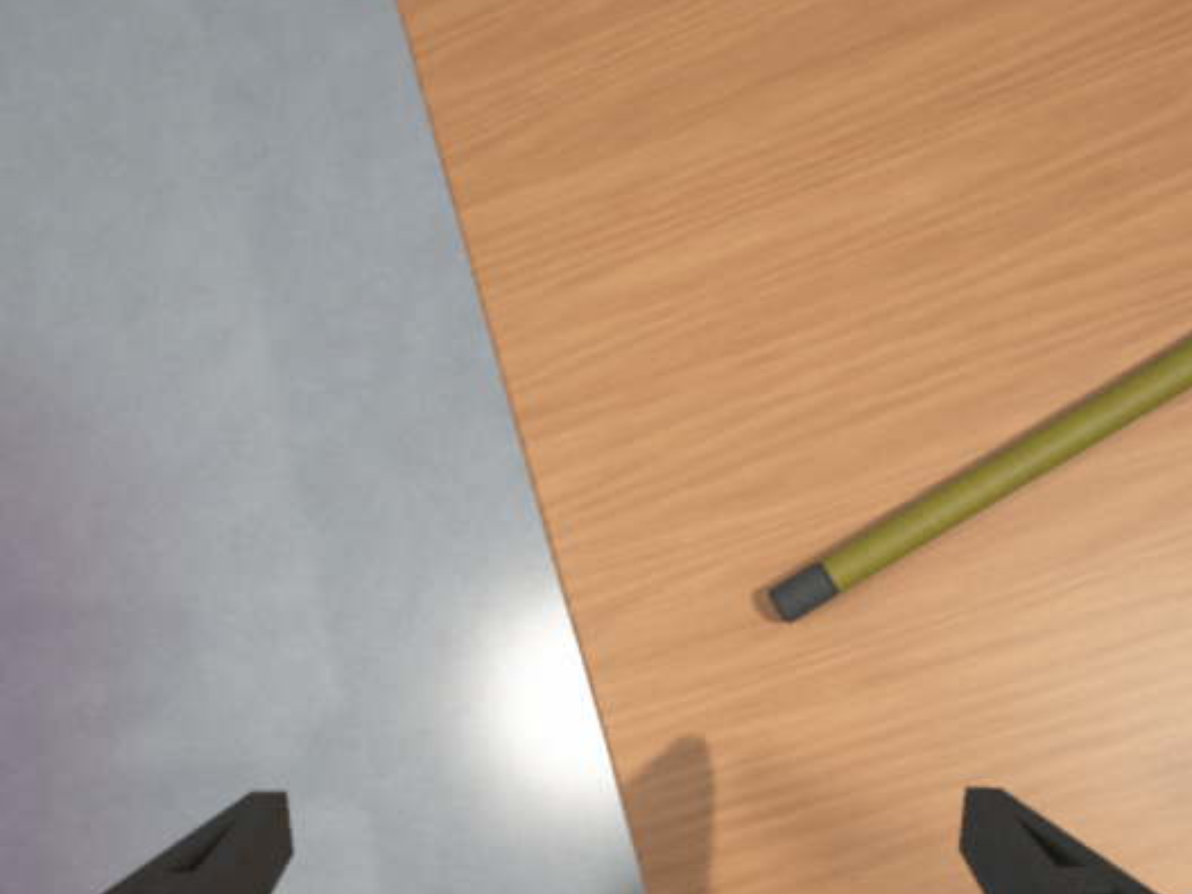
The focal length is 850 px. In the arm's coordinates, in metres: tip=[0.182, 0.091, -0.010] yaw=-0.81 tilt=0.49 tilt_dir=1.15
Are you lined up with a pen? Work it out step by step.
Pen: pixel (1023, 462)
Where the gripper would land: (699, 767)
Error right in the image ≈ 0.075 m
Error up in the image ≈ 0.068 m
Image right, in the arm's axes = (cos(yaw), sin(yaw)) = (cos(-0.81), sin(-0.81)) = (0.689, -0.724)
Image up, in the arm's axes = (-sin(yaw), cos(yaw)) = (0.724, 0.689)
Move = error right × image right + error up × image up = 0.075 × (0.689, -0.724) + 0.068 × (0.724, 0.689) = (0.101, -0.007) m
Target = tip + move = (0.182, 0.091) + (0.101, -0.007) = (0.283, 0.084) m
Length of the move = √(0.101² + (-0.007)²) = 0.101 m
Lined up (within 0.02 m)? 0.101 ≥ 0.02, so no
